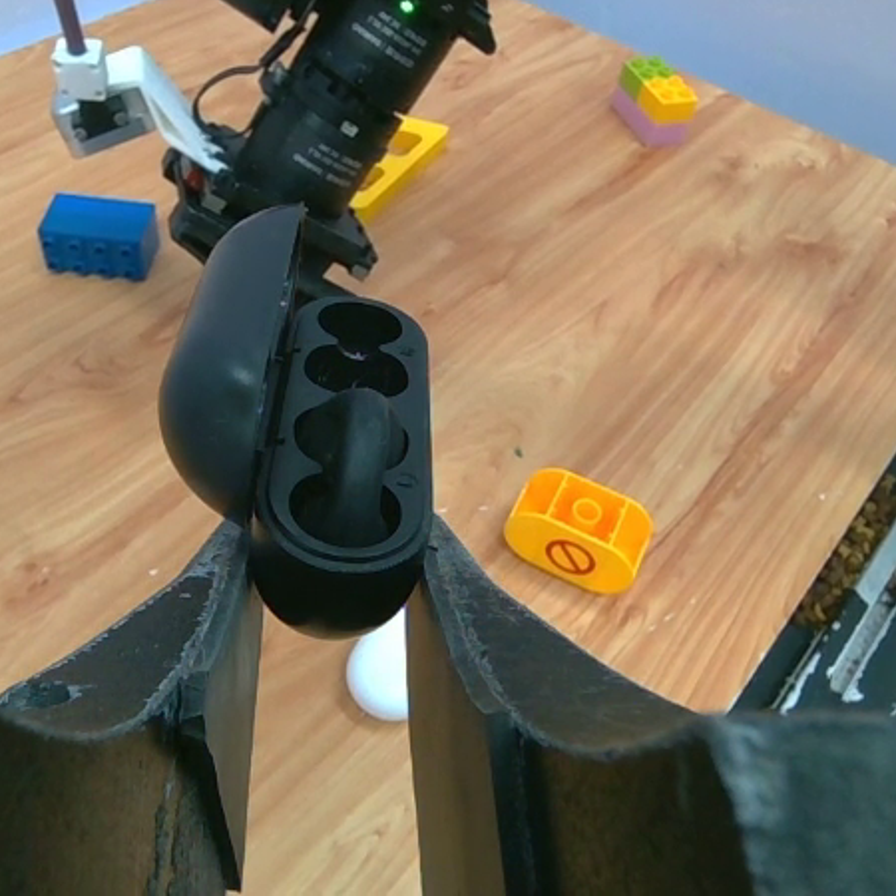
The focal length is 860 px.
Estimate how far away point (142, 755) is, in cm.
4.6
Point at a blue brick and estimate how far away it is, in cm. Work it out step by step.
Position in the image: (98, 233)
Endpoints: (38, 230), (157, 243)
Span in the image = sqrt((157 - 38)^2 + (243 - 230)^2) = 120 px
Actual span: about 7.1 cm
Distance from the camera = focal length * actual span / span in the image = 860 * 7.1 / 120 = 50.9 cm
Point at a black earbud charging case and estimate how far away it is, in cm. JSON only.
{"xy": [323, 441], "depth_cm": 12.2}
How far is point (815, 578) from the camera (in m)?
0.43
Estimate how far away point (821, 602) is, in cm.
42.4
